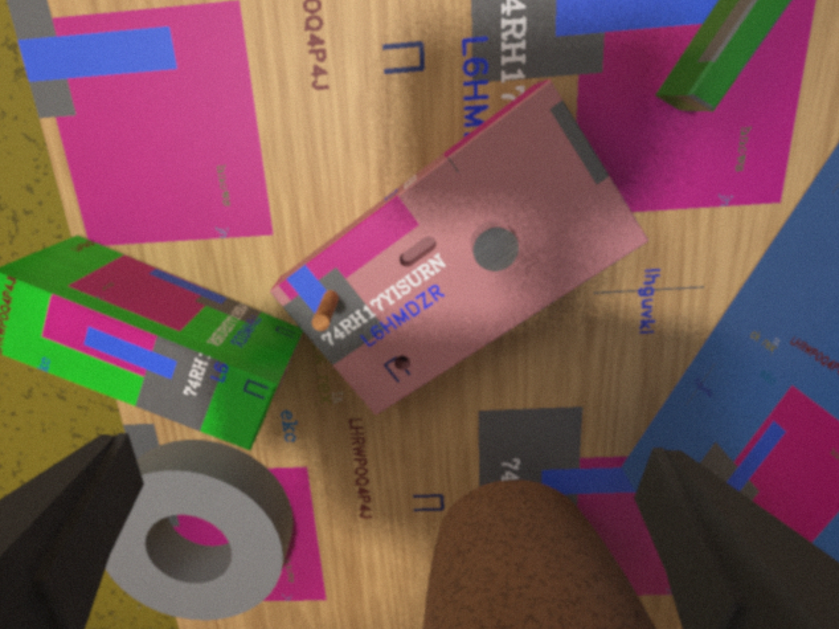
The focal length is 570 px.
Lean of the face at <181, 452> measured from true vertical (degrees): 0
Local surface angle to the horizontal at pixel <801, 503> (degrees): 90
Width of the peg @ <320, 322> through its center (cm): 0.5
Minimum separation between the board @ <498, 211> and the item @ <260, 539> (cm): 5.4
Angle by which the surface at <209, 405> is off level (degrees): 0
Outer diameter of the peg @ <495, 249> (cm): 1.2
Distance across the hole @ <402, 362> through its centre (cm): 0.5
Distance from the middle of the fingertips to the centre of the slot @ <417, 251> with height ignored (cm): 1.4
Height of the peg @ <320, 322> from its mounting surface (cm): 2.1
